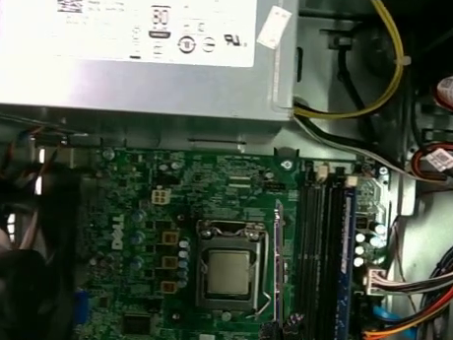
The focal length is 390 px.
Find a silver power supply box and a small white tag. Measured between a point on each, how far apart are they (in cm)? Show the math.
Silver power supply box: pixel (175, 33), depth ≈ 14.6 cm
Small white tag: pixel (272, 32), depth ≈ 14.7 cm
Gap in the image plane ≈ 3.6 cm
Depth gap = 14.7 - 14.6 = 0.1 cm
Distance = sqrt(gap in the image plane^2 + depth gap^2) = sqrt(3.6^2 + 0.1^2) = 3.6 cm
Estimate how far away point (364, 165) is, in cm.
29.2
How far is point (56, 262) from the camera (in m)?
0.23
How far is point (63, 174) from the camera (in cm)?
25.3
